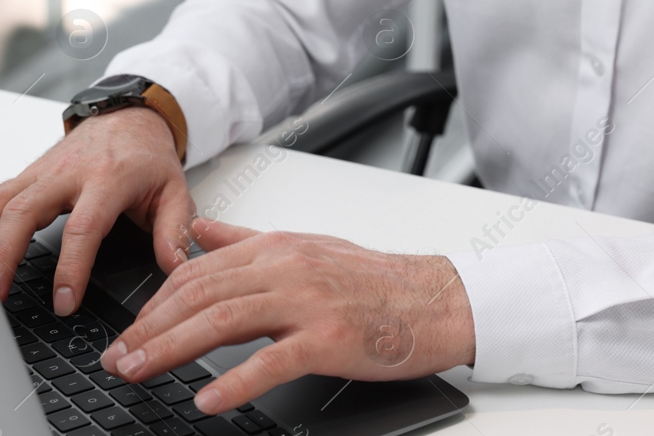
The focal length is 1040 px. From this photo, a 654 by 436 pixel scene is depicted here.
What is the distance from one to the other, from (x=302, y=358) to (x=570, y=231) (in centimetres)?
37

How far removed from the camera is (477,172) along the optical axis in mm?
1535

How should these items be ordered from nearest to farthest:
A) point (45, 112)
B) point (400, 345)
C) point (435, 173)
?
point (400, 345)
point (45, 112)
point (435, 173)

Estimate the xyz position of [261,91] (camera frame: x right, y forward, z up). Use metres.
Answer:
(-0.08, 1.21, 0.15)

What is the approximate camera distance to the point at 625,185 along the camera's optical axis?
4.17 feet

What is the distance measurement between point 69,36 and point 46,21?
0.28 feet

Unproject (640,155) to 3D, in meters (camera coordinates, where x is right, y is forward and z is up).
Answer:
(0.36, 1.24, 0.07)

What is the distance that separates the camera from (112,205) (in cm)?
87

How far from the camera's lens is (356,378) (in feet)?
2.37

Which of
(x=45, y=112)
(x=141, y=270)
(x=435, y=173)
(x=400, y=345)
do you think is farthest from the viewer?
(x=435, y=173)

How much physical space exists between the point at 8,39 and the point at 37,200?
237 centimetres

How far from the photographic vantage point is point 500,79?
1357mm

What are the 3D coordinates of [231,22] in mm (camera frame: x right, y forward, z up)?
(-112, 1213, 231)

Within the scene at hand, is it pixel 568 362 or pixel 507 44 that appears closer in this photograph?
pixel 568 362

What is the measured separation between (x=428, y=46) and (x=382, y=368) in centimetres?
245

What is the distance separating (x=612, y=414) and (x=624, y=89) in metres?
0.58

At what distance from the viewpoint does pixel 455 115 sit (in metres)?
3.12

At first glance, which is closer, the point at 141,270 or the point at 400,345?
the point at 400,345

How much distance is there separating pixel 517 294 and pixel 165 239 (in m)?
0.29

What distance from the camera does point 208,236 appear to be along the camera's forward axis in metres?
0.83

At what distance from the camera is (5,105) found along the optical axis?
115cm

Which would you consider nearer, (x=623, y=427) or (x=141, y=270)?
(x=623, y=427)

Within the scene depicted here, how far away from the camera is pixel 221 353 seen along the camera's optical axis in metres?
0.75
